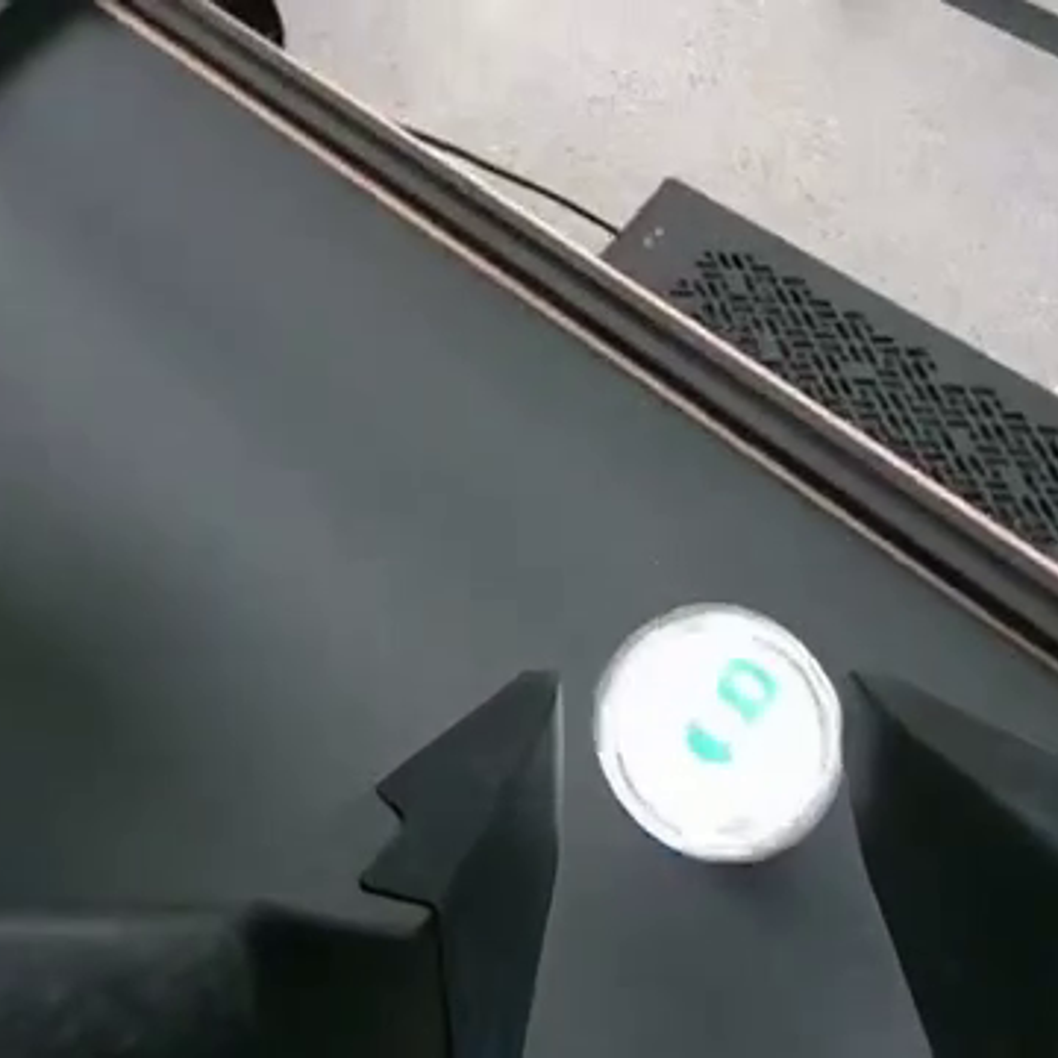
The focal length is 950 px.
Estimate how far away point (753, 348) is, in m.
0.702
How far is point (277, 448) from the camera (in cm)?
40.0
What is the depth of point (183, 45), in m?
0.470
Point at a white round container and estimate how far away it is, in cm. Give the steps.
Position in the image: (721, 730)
Edges: (718, 603), (718, 862)
Span in the image = 862 - 603 = 259 px
True span ≈ 5.6 cm
Depth = focal length · true span / span in the image = 950 · 5.6 / 259 = 20.5 cm
